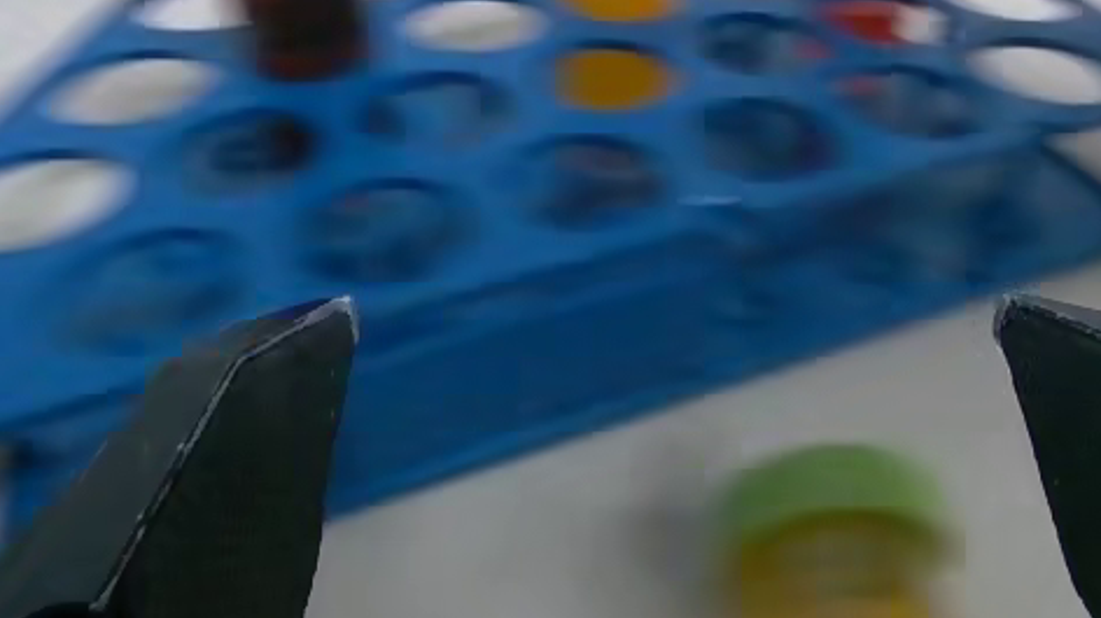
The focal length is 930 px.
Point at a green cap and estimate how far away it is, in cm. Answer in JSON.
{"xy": [808, 483], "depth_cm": 13.1}
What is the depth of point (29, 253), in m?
0.148
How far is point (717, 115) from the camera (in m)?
0.183
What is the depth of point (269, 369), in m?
0.078
